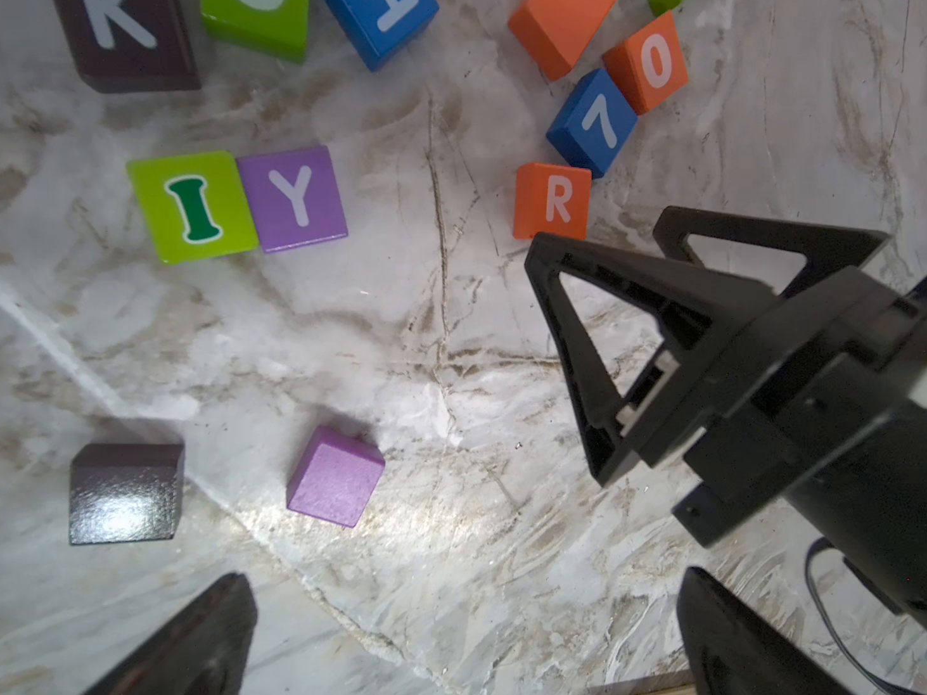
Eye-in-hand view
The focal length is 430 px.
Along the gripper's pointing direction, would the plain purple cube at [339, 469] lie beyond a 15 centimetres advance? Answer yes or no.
No.
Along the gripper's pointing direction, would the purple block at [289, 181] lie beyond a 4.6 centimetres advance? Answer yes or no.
Yes.
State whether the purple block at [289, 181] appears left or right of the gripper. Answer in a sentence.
To line up with the purple block at [289, 181], the gripper must shift left.
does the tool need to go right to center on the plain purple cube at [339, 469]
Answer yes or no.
No.
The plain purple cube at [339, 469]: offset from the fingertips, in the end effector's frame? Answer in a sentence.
The hand-frame displacement from the fingertips to the plain purple cube at [339, 469] is 5.1 centimetres left, 2.9 centimetres down and 7.1 centimetres forward.
